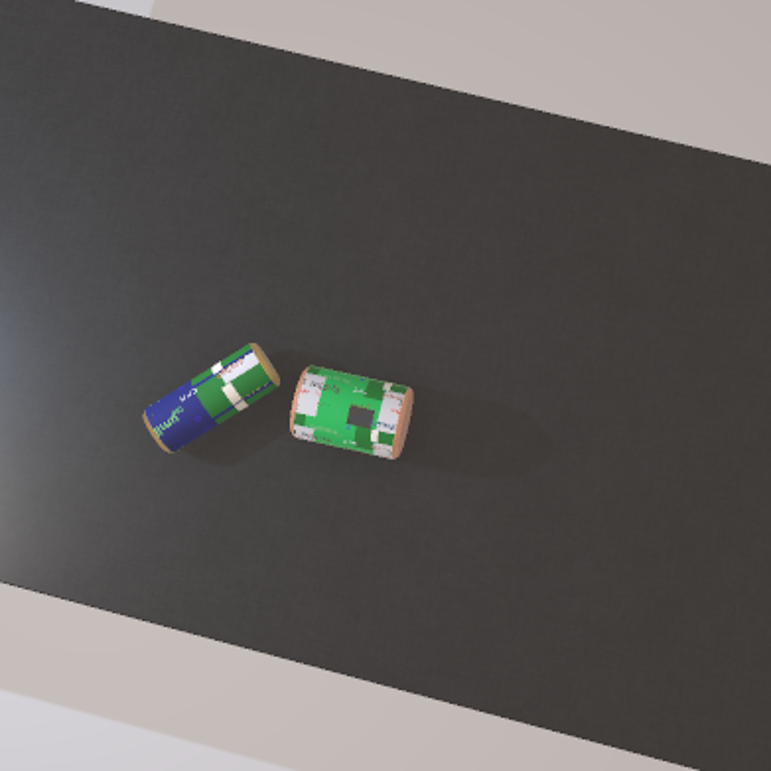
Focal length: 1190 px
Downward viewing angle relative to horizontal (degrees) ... 81
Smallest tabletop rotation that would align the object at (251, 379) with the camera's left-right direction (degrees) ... 32
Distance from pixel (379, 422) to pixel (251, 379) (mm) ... 141
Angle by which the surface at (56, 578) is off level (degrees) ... 0
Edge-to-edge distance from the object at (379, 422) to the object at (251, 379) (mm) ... 27
